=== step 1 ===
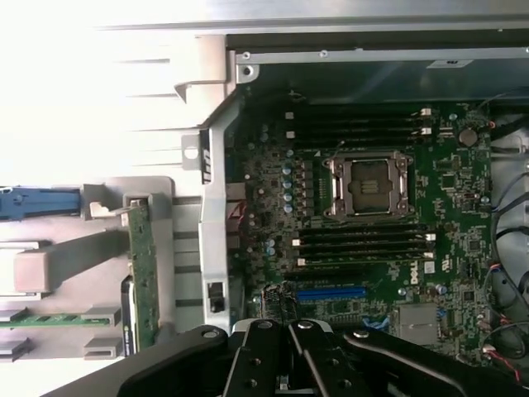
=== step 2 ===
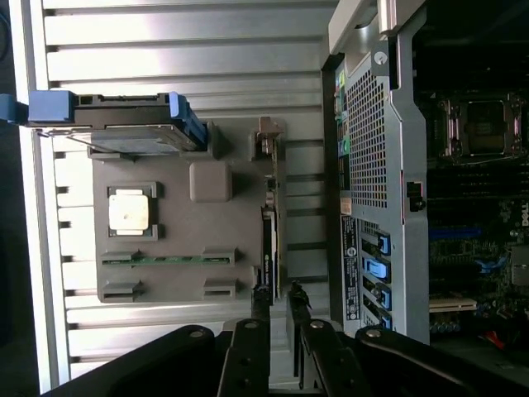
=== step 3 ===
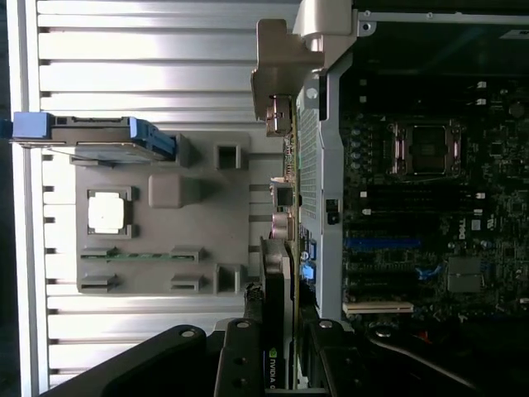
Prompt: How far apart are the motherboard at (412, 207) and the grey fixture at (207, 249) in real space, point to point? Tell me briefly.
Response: Looks like 0.265 metres.

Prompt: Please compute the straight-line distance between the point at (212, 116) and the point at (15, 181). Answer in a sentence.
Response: I get 0.265 metres.

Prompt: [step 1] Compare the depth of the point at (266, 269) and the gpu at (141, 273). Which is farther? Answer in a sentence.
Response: The point at (266, 269) is the more distant one.

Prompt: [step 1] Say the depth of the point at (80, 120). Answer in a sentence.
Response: Its depth is about 0.370 metres.

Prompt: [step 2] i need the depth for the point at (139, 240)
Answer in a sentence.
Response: It's roughly 0.359 metres from the lens.

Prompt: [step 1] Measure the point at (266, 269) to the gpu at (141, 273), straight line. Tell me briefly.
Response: roughly 0.131 metres

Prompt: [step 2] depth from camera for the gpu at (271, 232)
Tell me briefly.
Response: Approximately 0.299 metres.

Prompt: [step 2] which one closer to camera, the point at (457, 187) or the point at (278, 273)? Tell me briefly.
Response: The point at (278, 273), it seems.

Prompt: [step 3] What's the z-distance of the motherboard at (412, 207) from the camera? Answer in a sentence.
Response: It's about 0.407 metres away.

